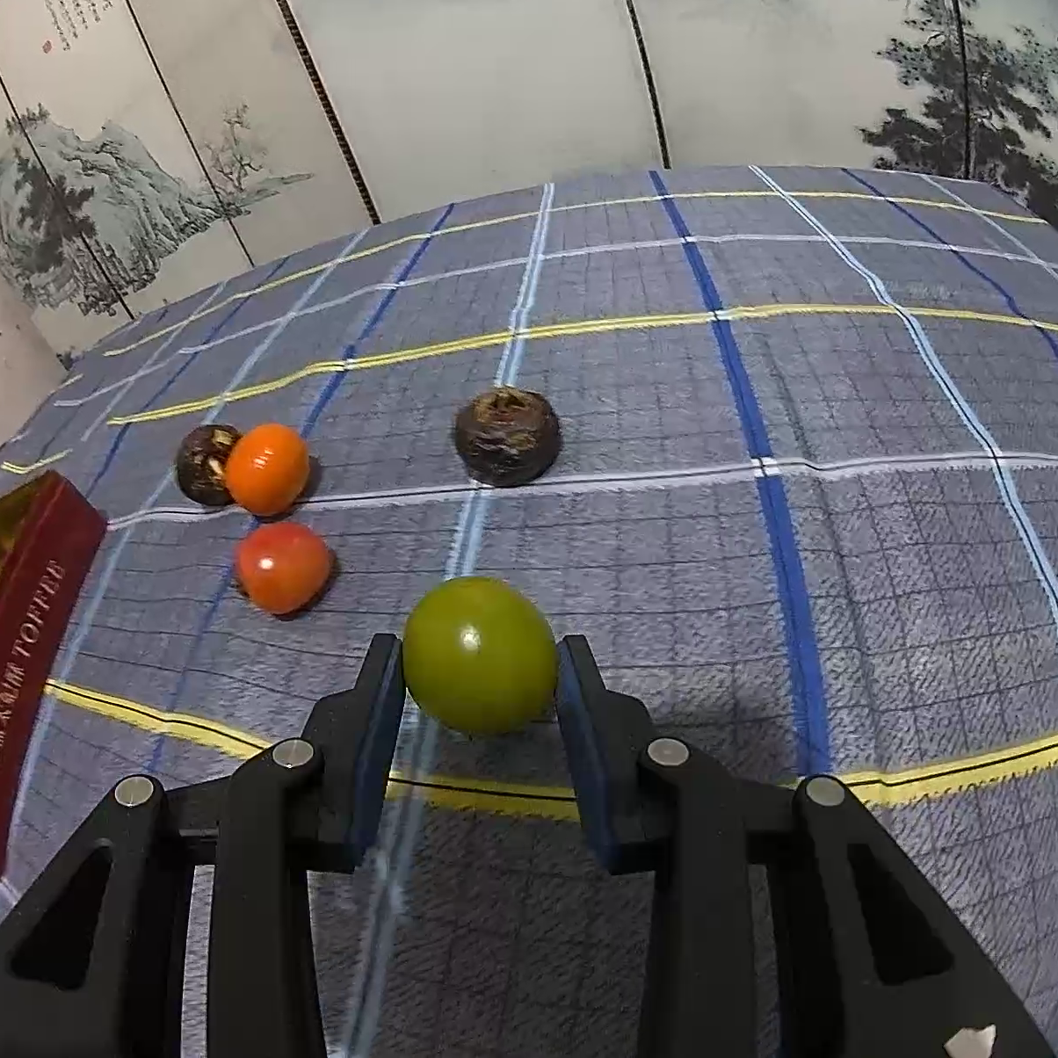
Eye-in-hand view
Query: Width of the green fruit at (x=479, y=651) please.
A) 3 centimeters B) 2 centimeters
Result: A)
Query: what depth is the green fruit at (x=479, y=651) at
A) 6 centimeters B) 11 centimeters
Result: B)
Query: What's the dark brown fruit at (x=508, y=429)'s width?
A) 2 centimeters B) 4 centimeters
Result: B)
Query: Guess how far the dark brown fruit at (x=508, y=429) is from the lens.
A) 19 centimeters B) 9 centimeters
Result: A)
